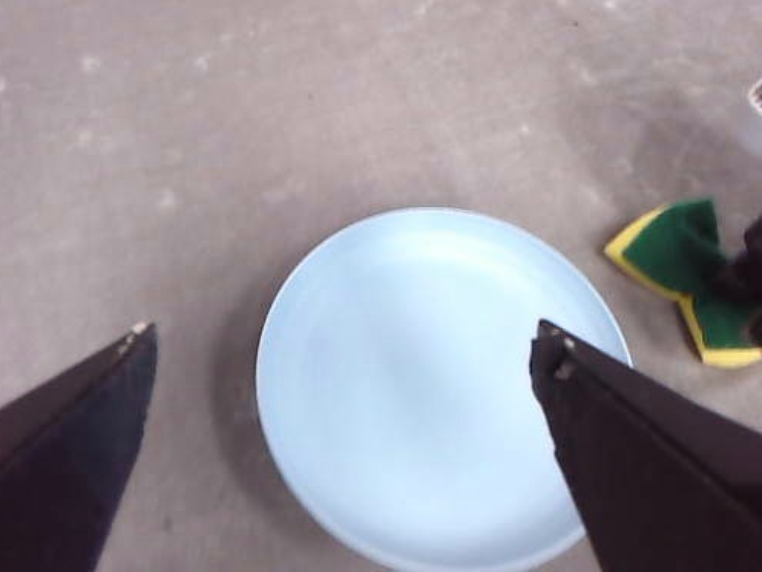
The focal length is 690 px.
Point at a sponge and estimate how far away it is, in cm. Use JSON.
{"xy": [667, 249], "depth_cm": 41.0}
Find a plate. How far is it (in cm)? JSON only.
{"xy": [402, 419], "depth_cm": 37.8}
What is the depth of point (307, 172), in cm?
47.7
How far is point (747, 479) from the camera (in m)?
0.08
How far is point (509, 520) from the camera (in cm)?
34.8
